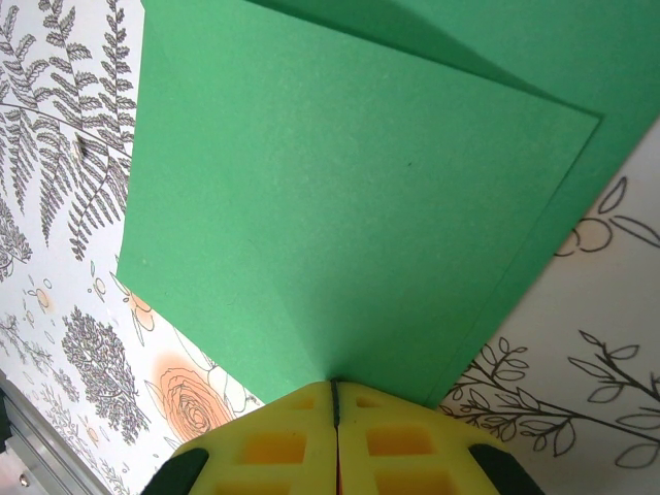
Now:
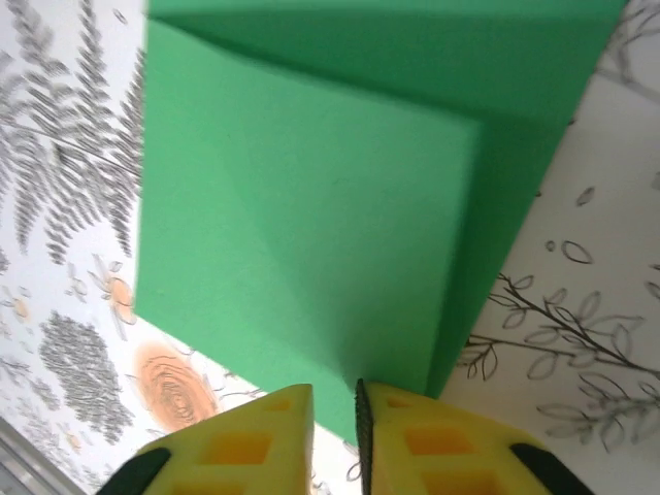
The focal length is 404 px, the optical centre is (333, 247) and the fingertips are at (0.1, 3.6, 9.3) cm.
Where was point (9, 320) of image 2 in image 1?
[33, 308]
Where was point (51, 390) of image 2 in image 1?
[71, 382]
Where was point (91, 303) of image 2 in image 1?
[110, 303]
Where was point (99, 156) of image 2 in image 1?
[120, 150]
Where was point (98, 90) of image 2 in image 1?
[120, 77]
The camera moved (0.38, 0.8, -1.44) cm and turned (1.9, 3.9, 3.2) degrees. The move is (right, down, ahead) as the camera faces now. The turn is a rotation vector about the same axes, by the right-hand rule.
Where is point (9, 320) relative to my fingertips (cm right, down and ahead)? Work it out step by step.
Same point in image 1: (33, 308)
Lens distortion: small
Without the rotation = (33, 308) rotated by (-1.9, -3.9, -3.2) degrees = (-10, 344)
Disparity in y = 344 - 320 = 24 px
Pixels from centre = 344 - 247 = 97 px
Depth = (focal length · move down - pixels from centre · move ahead) / disparity = (404 · 0.8 - 97 · (-1.44)) / 24 = (323.2 - (-139.68)) / 24 = 462.88 / 24 = 19.3 cm
Right of the camera ≈ -15.7 cm
Down from the camera ≈ 3.5 cm
Offset = (right, down, depth) - fingertips = (-15.7, 3.5, 19.3) - (0.1, 3.6, 9.3) = (-15.8, -0.1, 10.0) cm
Between the fingers? no
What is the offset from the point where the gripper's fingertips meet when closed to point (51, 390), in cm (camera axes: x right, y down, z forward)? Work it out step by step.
Same point in image 1: (71, 382)
Lens distortion: small
Without the rotation = (71, 382) rotated by (-1.9, -3.9, -3.2) degrees = (35, 420)
Disparity in y = 420 - 390 = 30 px
Pixels from centre = 420 - 247 = 173 px
Depth = (focal length · move down - pixels from centre · move ahead) / disparity = (404 · 0.8 - 173 · (-1.44)) / 30 = (323.2 - (-249.12)) / 30 = 572.32 / 30 = 19.1 cm
Right of the camera ≈ -13.5 cm
Down from the camera ≈ 6.9 cm
Offset = (right, down, depth) - fingertips = (-13.5, 6.9, 19.1) - (0.1, 3.6, 9.3) = (-13.6, 3.3, 9.8) cm
Between the fingers? no
